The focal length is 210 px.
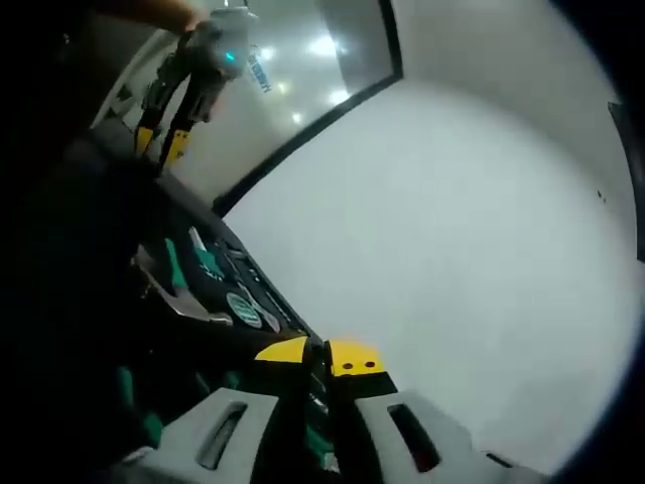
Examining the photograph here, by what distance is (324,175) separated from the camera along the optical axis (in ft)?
2.872

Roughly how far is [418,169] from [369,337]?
64.9 centimetres

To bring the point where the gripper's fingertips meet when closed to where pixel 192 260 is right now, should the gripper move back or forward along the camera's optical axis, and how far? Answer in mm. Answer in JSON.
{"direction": "forward", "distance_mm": 83}

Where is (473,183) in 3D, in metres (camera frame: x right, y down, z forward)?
(0.599, -0.227, 0.660)

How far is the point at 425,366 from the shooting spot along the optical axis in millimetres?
466

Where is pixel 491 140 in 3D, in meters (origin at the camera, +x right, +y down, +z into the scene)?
(0.846, -0.496, 0.714)

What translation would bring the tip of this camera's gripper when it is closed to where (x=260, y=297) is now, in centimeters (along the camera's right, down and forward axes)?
(-10.9, 3.7, 19.9)

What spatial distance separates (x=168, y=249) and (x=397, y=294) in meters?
0.579

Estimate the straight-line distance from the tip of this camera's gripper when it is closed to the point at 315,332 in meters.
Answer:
0.526

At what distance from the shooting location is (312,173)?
2.956 feet

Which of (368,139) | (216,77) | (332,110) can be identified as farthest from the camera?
(332,110)

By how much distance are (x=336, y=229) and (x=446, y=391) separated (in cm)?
65.0

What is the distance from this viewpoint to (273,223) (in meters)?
0.838

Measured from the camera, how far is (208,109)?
19.9cm

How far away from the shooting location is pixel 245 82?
2.128 feet

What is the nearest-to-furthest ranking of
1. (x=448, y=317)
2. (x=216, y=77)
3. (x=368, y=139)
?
(x=216, y=77) < (x=448, y=317) < (x=368, y=139)

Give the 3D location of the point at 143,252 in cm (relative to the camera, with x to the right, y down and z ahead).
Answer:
(-14.2, 1.0, 12.7)

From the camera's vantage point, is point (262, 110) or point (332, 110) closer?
point (262, 110)

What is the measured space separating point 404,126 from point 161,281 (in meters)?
1.113

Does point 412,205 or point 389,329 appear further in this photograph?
point 412,205

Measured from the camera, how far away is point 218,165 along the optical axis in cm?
81.8

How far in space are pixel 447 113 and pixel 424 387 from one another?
1.262 m

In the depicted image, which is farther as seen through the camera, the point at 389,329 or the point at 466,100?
the point at 466,100

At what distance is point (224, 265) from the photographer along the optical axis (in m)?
0.300

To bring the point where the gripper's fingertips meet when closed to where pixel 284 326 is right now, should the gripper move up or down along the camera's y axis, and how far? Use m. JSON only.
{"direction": "down", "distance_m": 0.075}

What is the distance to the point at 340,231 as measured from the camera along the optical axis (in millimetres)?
736

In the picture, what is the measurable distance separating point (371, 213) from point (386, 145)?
1.233 feet
